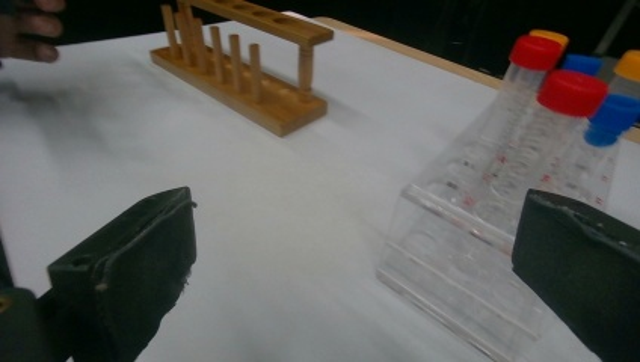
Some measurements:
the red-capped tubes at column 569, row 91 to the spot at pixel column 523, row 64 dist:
5 centimetres
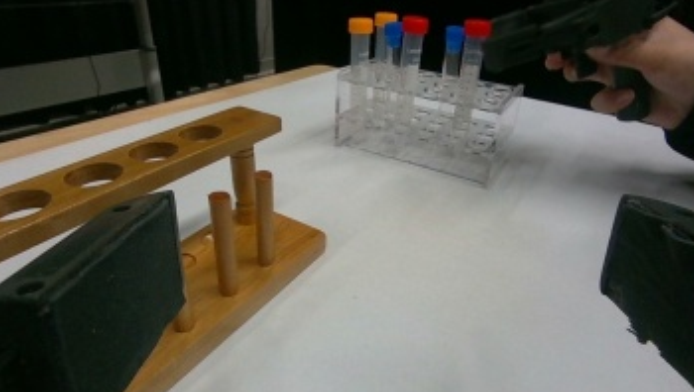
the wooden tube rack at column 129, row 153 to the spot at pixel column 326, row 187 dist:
18 centimetres
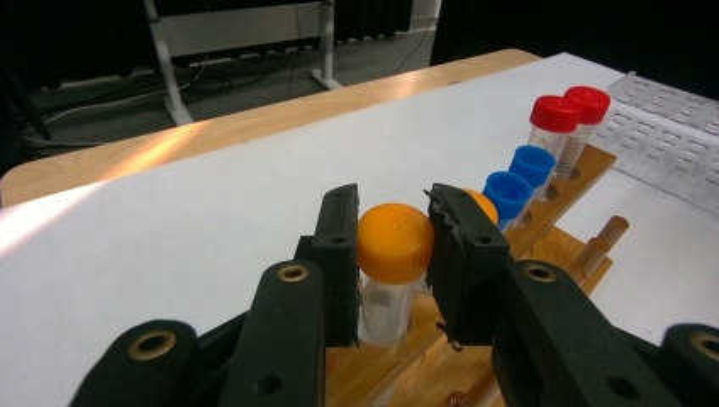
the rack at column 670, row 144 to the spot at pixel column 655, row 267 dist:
13 centimetres
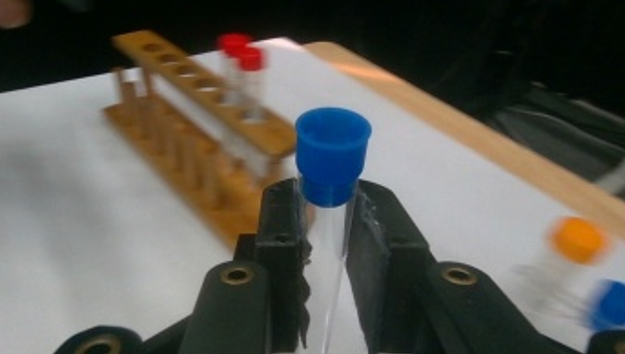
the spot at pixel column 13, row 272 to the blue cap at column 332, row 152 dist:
30 centimetres
